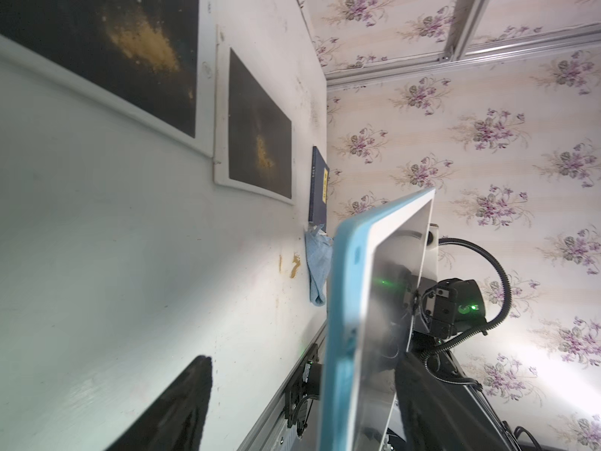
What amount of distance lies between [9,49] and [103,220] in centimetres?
8.7

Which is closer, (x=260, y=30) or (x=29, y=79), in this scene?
(x=29, y=79)

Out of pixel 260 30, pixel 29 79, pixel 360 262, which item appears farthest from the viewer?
pixel 260 30

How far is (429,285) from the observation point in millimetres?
369

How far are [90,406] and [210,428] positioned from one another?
14.6cm

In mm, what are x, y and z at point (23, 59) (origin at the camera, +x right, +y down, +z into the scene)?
(-137, -77, 127)

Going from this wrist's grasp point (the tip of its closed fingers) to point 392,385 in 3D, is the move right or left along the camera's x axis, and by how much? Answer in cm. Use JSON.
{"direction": "right", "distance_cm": 6.9}

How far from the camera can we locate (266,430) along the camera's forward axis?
39.0 centimetres

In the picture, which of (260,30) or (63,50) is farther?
(260,30)

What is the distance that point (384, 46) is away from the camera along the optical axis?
2.427ft

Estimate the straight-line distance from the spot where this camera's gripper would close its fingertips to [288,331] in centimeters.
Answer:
40.8

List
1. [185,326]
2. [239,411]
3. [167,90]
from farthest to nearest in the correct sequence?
[239,411] > [185,326] > [167,90]

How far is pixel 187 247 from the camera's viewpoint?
232 mm

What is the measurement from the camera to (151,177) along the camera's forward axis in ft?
0.64

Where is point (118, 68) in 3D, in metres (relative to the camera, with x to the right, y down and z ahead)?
(-0.122, -0.099, 0.171)

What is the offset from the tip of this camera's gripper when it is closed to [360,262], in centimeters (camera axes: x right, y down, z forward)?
(1.6, -3.9, -1.9)

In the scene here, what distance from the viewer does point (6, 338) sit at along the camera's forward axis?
0.12m

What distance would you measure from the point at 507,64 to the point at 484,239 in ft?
1.61

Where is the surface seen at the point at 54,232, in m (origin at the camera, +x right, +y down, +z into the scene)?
(-0.133, 0.004, 0.139)

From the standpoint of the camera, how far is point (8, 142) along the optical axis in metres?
0.12

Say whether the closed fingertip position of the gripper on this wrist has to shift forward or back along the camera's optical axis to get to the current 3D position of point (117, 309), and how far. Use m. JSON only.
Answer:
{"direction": "forward", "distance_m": 0.075}

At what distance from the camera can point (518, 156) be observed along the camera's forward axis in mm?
721

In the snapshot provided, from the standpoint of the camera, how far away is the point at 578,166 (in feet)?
2.23

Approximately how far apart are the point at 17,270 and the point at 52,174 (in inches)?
1.88

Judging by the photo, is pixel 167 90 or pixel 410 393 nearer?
pixel 410 393

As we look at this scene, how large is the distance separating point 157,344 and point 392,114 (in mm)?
867

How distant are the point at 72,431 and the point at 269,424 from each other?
1.055ft
